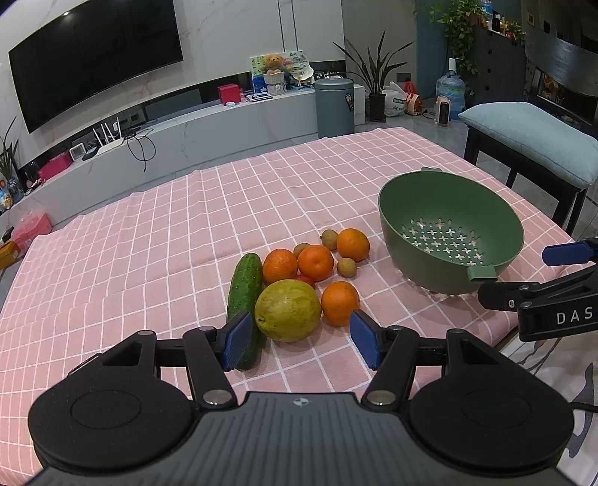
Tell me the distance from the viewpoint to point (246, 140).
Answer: 5.6ft
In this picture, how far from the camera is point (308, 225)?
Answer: 1.4ft
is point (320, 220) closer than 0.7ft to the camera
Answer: no
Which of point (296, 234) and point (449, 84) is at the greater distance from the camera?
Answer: point (449, 84)
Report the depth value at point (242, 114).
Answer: 5.2ft
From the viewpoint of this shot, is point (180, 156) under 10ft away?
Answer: yes
